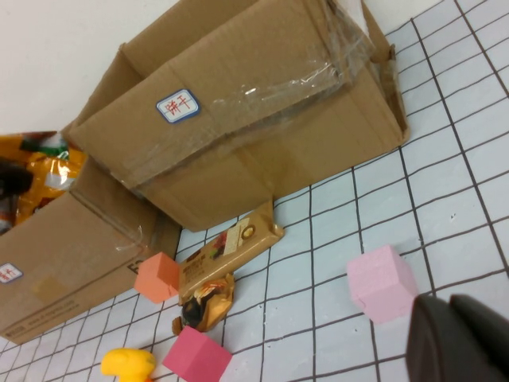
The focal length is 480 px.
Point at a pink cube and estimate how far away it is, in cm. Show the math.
Position in the image: (382, 282)
Opposite edges: (370, 251), (393, 319)
Size in pixels = √((393 - 370)² + (319 - 251)²) = 72 px
Physical size ≈ 5.1 cm
Distance = focal length × physical size / size in pixels = 480 × 5.1 / 72 = 34.0 cm
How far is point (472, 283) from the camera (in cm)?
33.1
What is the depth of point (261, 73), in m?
0.390
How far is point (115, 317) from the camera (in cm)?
57.1
